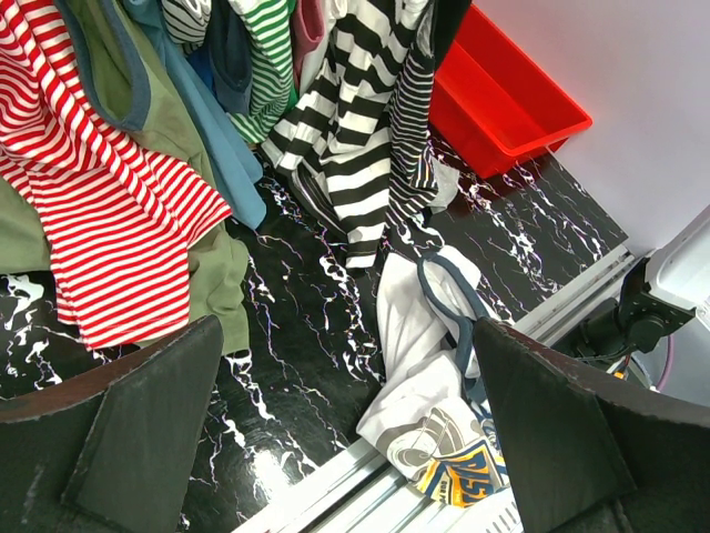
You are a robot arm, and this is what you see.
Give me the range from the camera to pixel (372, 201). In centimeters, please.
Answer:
54.1 centimeters.
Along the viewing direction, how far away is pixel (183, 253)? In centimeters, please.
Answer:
39.8 centimeters or so.
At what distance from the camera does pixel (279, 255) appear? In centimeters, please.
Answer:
52.3 centimeters from the camera.
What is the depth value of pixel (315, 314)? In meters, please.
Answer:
0.499 meters, roughly.
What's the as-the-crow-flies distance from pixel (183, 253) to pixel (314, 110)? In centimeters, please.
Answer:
Close to 23.4 centimeters.
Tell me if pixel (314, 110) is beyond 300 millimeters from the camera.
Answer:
Yes
